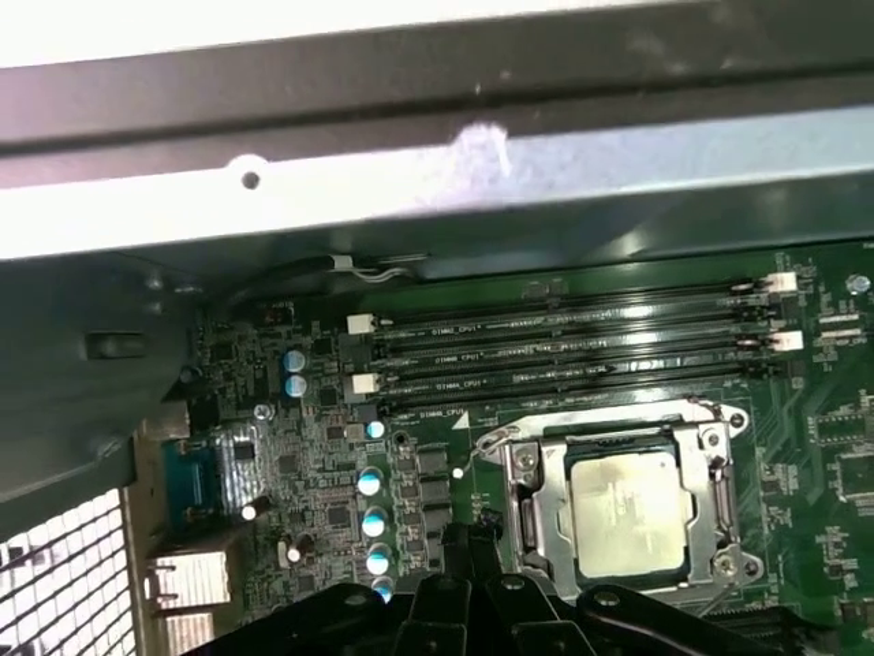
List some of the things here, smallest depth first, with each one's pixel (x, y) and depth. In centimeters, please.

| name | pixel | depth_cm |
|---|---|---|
| green motherboard | [362, 418] | 18.6 |
| cylindrical capacitor | [256, 507] | 19.3 |
| cylindrical capacitor | [378, 556] | 19.5 |
| cylindrical capacitor | [374, 522] | 19.5 |
| cylindrical capacitor | [370, 479] | 19.5 |
| cylindrical capacitor | [295, 386] | 19.6 |
| cylindrical capacitor | [294, 361] | 19.6 |
| cylindrical capacitor | [374, 431] | 19.6 |
| cylindrical capacitor | [303, 544] | 19.7 |
| metal CPU socket bracket | [533, 451] | 19.9 |
| cylindrical capacitor | [384, 585] | 20.2 |

